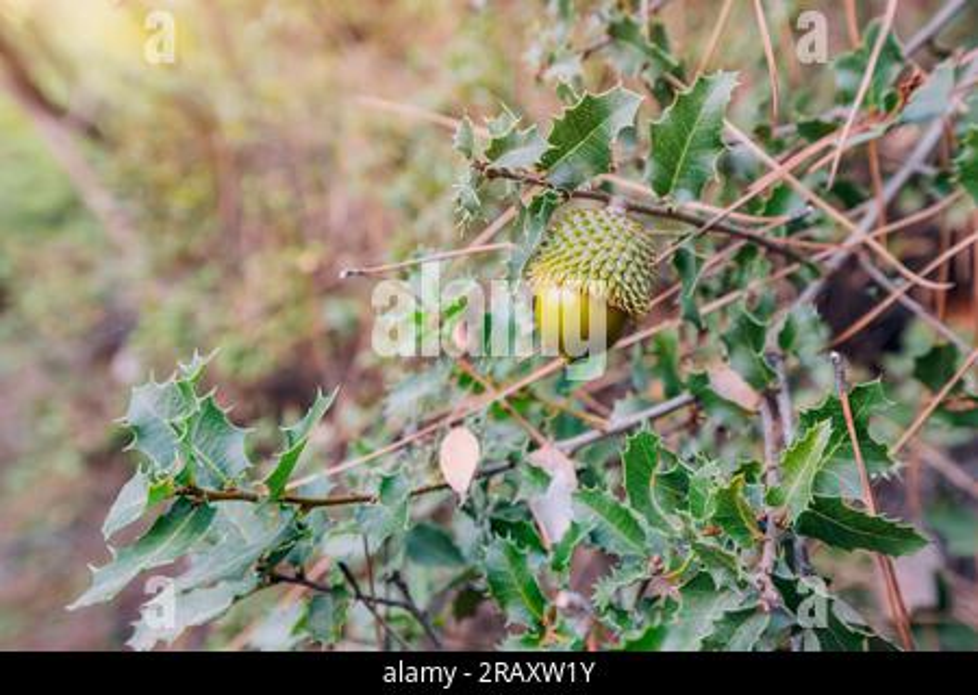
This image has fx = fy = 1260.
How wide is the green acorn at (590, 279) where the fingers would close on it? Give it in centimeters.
Roughly 2.1 cm
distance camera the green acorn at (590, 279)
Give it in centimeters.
Roughly 20.5 cm
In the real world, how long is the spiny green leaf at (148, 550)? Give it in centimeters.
Roughly 2.8 cm
